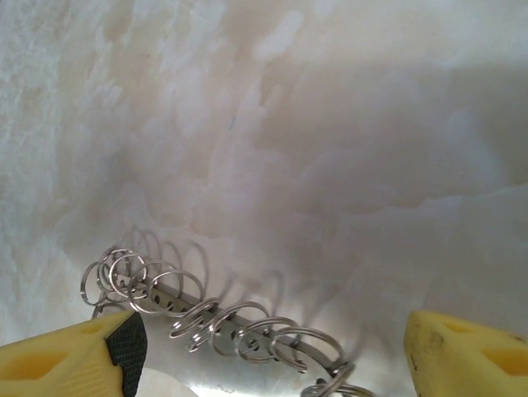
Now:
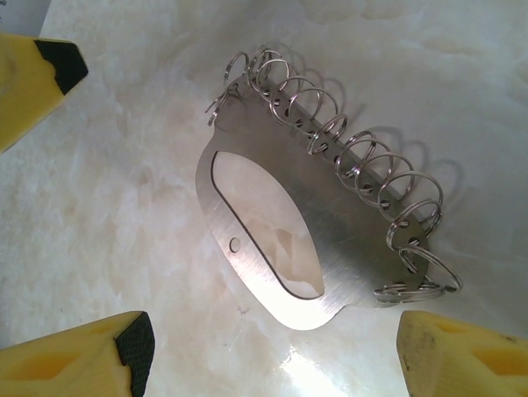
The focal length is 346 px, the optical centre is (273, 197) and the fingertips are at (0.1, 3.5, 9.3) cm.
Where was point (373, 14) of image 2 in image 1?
[199, 228]
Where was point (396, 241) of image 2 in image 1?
out of view
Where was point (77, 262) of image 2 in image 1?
out of view
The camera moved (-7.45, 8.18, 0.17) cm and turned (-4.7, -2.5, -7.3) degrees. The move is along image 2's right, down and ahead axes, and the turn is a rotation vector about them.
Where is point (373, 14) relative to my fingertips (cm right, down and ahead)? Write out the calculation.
Same point in image 1: (199, 228)
Lens distortion: small
Corrected for the turn = (199, 228) rotated by (4.7, 2.5, 7.3) degrees = (213, 191)
Shift in y = 191 - 14 = 177 px
Pixels from centre = 191 - 197 = -6 px
Depth = (focal length · move down - pixels from centre · move ahead) / shift = (346 · 8.18 - (-6) · 0.17) / 177 = (2830.28 - (-1.02)) / 177 = 2831.3 / 177 = 16.0 cm
Right of the camera ≈ 4.7 cm
Down from the camera ≈ -8.6 cm
Offset = (right, down, depth) - fingertips = (4.7, -8.6, 16.0) - (0.1, 3.5, 9.3) = (4.6, -12.1, 6.7) cm
If I closed now, would that point be between the fingertips? no
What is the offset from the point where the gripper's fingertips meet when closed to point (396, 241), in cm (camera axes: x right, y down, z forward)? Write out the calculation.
Same point in image 1: out of view, so can't triangulate
Depth by eye ≈ 13.5 cm
Right of the camera = (x - centre x) · depth / focal length = (396 - 273) · 13.5 / 346 = 4.8 cm
Down from the camera = (y - centre y) · depth / focal length = (241 - 197) · 13.5 / 346 = 1.7 cm
Offset = (right, down, depth) - fingertips = (4.8, 1.7, 13.5) - (0.1, 3.5, 9.3) = (4.7, -1.8, 4.2) cm
If I closed now, would that point be between the fingertips? no
